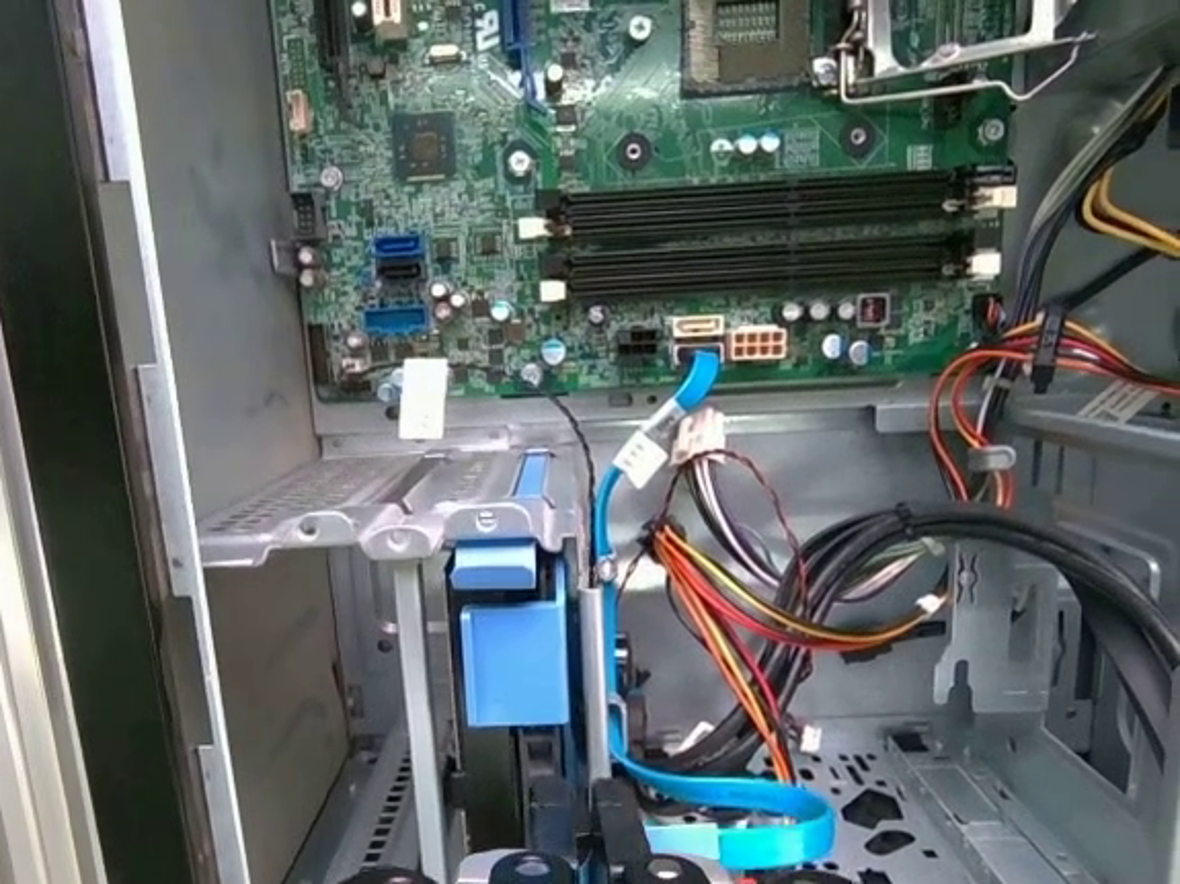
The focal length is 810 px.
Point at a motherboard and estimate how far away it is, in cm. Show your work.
Location: (567, 195)
Edges: (294, 199), (1012, 199)
Span in pixels = 1012 - 294 = 718 px
Physical span ≈ 23.4 cm
Depth = focal length · physical span / span in pixels = 810 · 23.4 / 718 = 26.4 cm
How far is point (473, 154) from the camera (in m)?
0.278
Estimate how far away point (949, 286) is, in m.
0.279
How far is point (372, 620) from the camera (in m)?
0.330
